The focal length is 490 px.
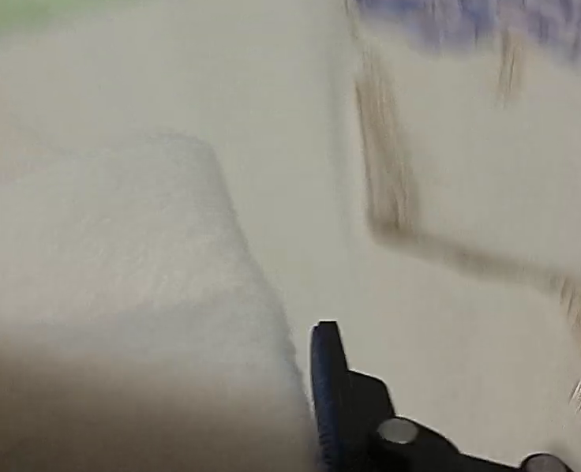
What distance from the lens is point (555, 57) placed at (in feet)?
1.293

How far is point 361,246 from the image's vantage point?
21.7 centimetres

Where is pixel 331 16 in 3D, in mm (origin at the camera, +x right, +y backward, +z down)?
(29, -311, -151)

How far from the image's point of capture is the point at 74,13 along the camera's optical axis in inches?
10.65

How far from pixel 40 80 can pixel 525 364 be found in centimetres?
27.4

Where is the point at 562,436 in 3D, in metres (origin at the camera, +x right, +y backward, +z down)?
(0.114, -0.168, 0.085)

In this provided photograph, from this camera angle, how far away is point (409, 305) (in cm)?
20.2

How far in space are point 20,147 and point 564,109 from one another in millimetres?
380

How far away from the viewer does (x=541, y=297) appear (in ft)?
0.714

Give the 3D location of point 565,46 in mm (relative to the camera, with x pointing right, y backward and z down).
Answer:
(295, -428, -197)

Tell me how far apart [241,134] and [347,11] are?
168 millimetres

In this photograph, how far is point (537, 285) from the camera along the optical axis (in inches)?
8.75

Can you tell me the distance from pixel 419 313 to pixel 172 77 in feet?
0.564

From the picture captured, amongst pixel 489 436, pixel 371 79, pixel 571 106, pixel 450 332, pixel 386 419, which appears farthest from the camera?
pixel 571 106

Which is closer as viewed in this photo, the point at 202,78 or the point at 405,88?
the point at 202,78

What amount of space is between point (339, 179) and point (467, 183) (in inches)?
3.09

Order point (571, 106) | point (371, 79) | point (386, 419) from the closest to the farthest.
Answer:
point (386, 419) → point (371, 79) → point (571, 106)

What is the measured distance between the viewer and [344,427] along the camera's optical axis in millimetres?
83

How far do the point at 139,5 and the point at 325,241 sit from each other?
0.196 m

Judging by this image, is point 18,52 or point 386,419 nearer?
point 386,419

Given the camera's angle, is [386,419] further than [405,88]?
No

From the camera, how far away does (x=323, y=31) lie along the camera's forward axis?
0.296 m

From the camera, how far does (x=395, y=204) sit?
0.778ft
